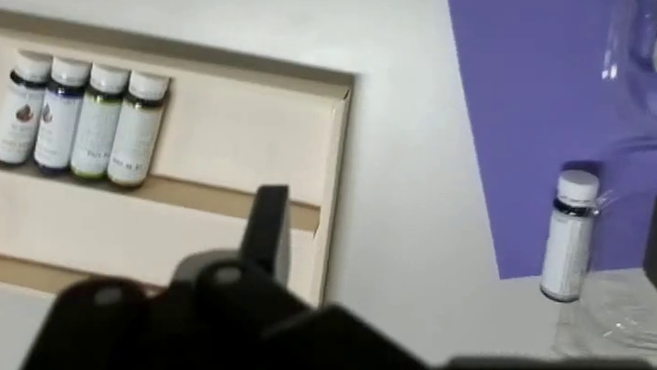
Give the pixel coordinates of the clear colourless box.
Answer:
(612,70)

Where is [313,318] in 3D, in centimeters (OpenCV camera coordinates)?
(-0.2, 1.9, 9.8)

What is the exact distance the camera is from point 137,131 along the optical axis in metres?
0.414

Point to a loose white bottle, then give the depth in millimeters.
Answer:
(568,240), 394 millimeters

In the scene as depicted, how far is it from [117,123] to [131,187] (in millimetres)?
44

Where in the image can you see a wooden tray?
(246, 129)

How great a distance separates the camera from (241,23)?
395mm

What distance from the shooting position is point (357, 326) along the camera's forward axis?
96 mm

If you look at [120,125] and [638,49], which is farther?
[120,125]

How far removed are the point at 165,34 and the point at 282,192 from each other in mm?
287

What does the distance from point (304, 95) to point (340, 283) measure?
143 millimetres

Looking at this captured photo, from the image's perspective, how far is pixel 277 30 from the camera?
39.3 cm

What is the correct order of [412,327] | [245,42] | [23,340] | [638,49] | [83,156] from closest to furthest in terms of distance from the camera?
[638,49] < [245,42] < [83,156] < [412,327] < [23,340]

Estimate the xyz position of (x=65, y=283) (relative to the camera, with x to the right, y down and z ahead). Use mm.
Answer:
(-184, 69, 485)

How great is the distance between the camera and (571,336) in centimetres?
44.5

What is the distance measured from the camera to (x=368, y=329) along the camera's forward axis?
0.314 feet

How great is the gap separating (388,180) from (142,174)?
156 millimetres

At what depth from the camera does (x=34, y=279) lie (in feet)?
1.597

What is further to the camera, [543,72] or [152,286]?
[152,286]

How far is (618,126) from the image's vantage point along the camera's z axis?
0.380m
